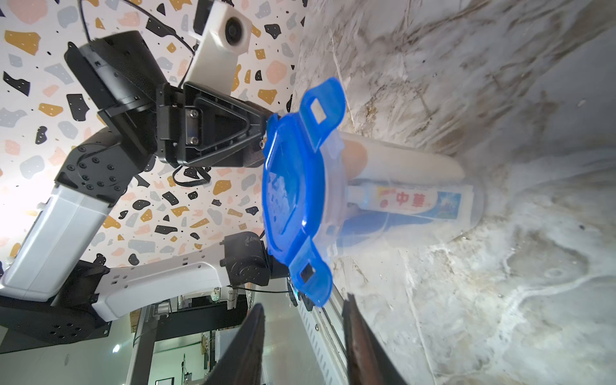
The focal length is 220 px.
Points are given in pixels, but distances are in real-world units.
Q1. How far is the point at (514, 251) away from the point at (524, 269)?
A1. Around 1.1 cm.

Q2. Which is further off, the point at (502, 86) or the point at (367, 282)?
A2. The point at (367, 282) lies farther out.

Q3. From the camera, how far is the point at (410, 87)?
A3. It's about 22.6 cm away.

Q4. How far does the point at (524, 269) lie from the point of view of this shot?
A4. Looks like 13.9 cm.

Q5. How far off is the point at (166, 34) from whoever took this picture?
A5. Somewhere near 50.5 cm.

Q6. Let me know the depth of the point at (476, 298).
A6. Close to 16.3 cm.

